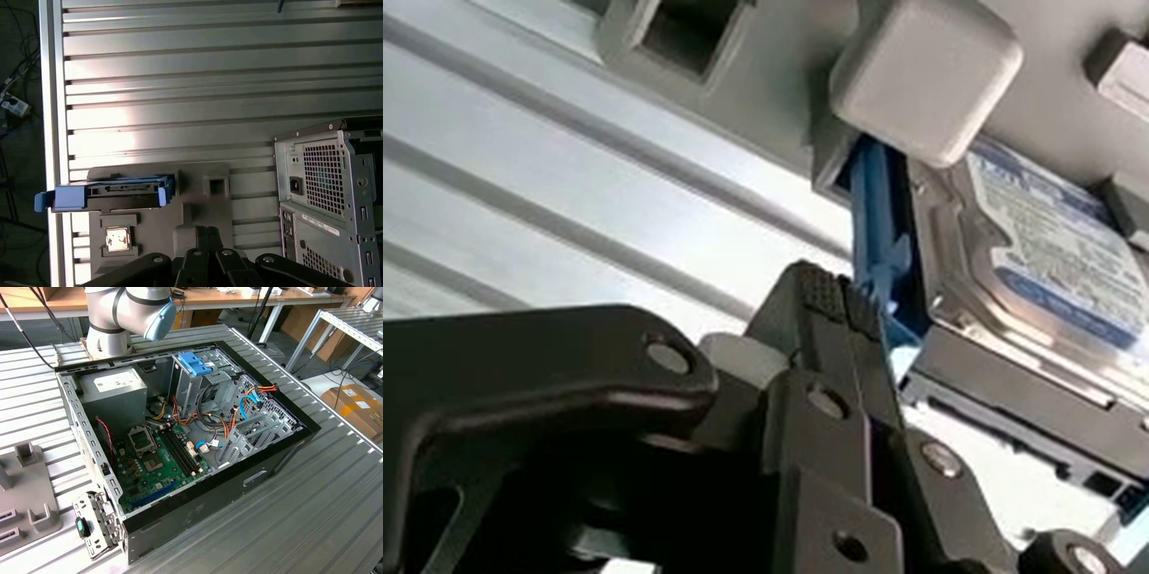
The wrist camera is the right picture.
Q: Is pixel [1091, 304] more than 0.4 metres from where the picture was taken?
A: no
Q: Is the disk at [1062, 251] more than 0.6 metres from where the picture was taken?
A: no
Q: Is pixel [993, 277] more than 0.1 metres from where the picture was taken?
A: yes
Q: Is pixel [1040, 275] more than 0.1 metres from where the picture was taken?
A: yes
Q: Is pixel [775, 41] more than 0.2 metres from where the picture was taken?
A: yes
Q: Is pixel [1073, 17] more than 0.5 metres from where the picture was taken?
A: no
